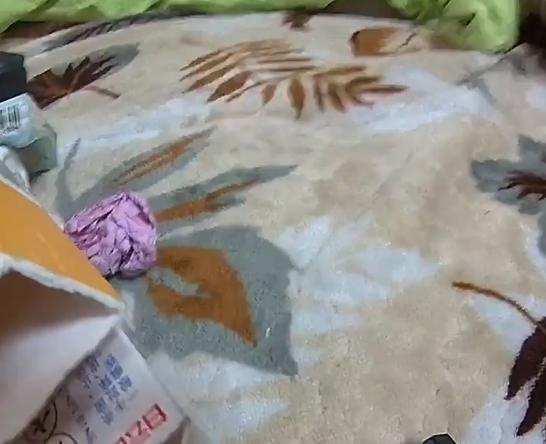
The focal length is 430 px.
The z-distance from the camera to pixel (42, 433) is 2 in.
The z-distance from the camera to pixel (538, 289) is 6 in.
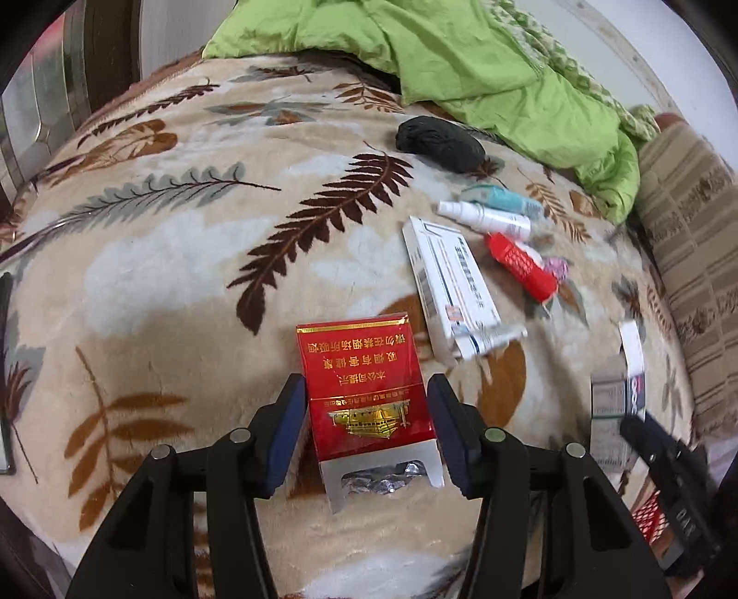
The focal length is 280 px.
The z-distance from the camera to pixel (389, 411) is 4 in.
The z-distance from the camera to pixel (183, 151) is 8 in.
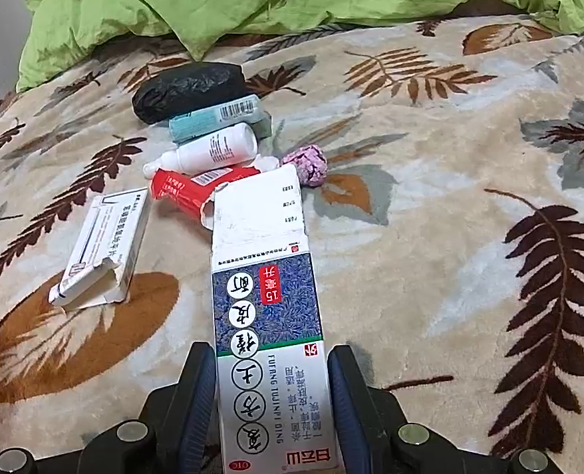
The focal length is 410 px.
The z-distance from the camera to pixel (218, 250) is 5 in.
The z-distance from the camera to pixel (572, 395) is 5 in.
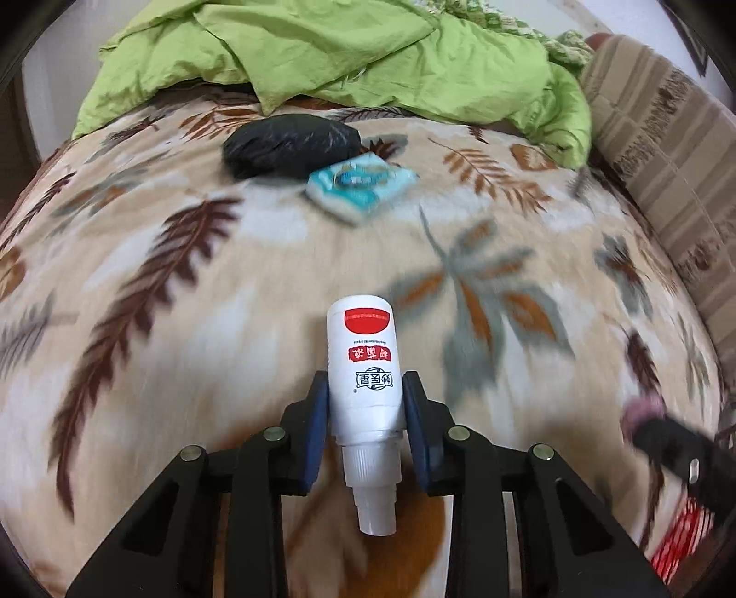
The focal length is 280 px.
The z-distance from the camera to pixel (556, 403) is 5 in.
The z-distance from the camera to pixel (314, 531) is 3 in.
